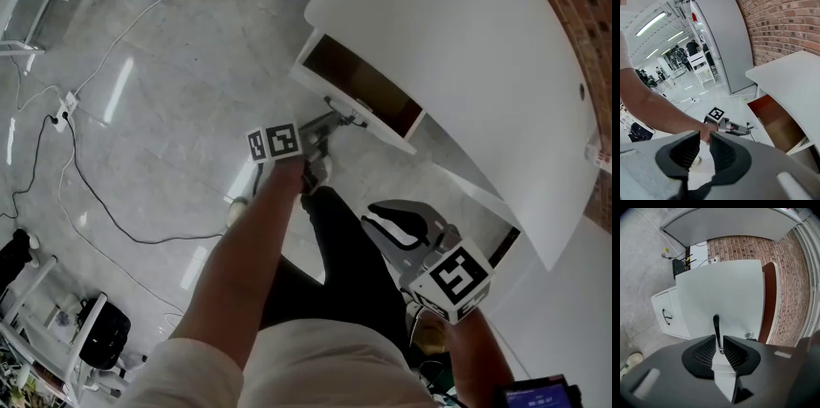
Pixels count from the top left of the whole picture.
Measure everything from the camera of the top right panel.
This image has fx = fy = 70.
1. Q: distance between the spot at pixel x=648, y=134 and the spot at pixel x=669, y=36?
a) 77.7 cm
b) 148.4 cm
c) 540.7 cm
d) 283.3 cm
c) 540.7 cm
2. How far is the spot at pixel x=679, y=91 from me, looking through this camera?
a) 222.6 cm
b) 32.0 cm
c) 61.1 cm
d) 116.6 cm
a) 222.6 cm
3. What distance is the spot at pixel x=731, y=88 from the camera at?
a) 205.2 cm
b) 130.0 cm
b) 130.0 cm
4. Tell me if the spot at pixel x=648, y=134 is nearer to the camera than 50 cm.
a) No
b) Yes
a) No
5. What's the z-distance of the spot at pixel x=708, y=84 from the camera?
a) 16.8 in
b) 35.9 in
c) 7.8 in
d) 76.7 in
d) 76.7 in
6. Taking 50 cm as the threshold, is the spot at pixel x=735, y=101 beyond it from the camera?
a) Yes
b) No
a) Yes
